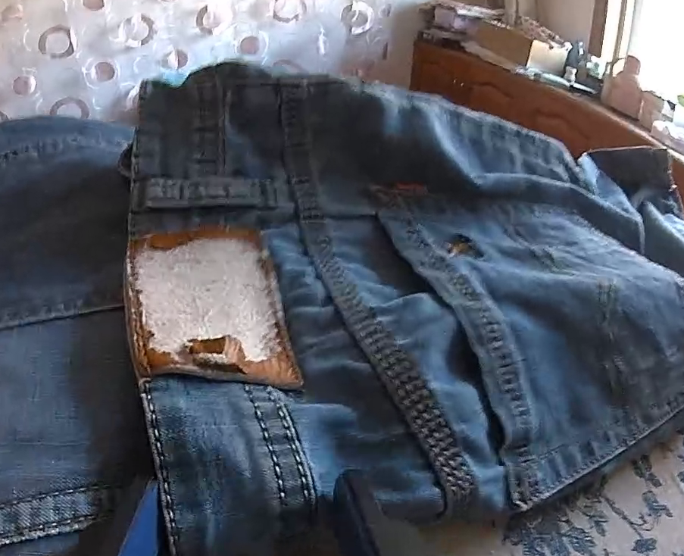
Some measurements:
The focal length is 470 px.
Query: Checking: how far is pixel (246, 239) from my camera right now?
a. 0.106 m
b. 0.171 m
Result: b.
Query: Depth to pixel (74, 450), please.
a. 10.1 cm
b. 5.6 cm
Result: a.
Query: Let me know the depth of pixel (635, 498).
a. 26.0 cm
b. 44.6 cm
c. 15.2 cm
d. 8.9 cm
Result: c.
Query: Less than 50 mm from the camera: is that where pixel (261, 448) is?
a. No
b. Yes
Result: a.
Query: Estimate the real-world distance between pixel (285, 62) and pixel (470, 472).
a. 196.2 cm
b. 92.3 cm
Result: a.
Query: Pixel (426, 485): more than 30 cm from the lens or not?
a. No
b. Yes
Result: a.
